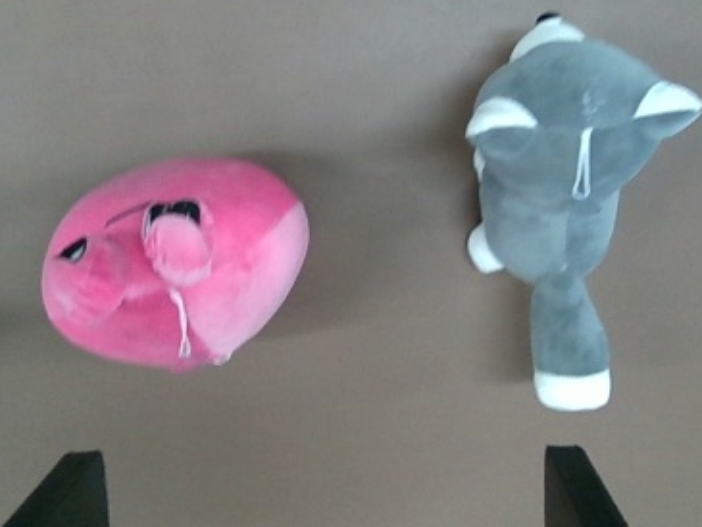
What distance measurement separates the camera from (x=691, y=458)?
2.143ft

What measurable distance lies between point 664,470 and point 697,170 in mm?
263

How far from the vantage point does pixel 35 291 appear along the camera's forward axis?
2.060 feet

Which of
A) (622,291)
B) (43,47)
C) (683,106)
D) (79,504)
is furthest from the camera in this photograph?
(622,291)

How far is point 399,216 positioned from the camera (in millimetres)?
608

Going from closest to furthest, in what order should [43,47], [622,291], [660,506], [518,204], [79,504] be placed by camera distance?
[79,504], [518,204], [43,47], [622,291], [660,506]

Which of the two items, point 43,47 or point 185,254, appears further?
point 43,47

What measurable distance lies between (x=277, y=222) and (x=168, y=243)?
108 millimetres

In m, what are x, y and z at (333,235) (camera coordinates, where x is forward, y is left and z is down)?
(0.613, 0.014, -0.024)

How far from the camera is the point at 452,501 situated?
66.8 cm

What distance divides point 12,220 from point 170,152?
0.142m

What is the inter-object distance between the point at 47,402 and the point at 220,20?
35.4 cm

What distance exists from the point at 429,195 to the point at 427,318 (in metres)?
0.104

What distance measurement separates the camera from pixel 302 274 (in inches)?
24.47

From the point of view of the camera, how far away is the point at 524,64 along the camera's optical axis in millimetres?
447

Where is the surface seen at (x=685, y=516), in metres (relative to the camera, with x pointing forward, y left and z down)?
(0.666, -0.295, 0.222)

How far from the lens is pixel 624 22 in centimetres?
56.5

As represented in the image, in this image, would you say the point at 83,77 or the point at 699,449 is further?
the point at 699,449

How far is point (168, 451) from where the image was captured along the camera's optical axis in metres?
0.662

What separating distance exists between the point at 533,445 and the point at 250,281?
0.308 m

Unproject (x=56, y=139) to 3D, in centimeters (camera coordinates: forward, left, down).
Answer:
(59.7, 23.6, -10.0)

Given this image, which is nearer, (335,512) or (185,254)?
(185,254)

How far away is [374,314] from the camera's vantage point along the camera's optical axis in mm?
628
